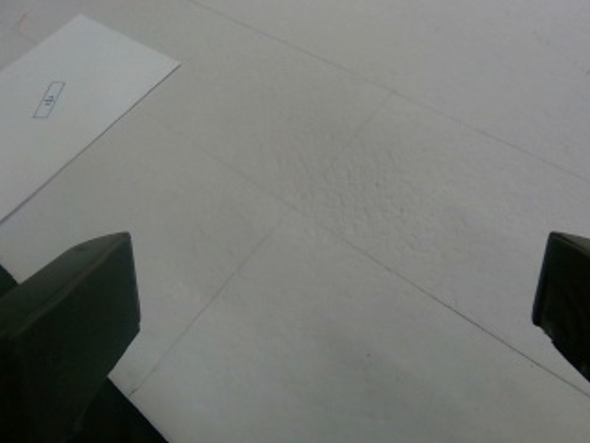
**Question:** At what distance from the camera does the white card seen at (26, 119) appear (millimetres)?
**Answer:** 242 millimetres

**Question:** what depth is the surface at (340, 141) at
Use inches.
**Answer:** 8.4 inches

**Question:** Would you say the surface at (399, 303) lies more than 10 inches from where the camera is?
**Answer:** No

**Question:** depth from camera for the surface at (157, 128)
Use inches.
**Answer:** 9.0 inches

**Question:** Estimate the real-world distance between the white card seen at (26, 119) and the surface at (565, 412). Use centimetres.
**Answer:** 30.8 centimetres

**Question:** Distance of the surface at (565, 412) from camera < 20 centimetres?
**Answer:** Yes

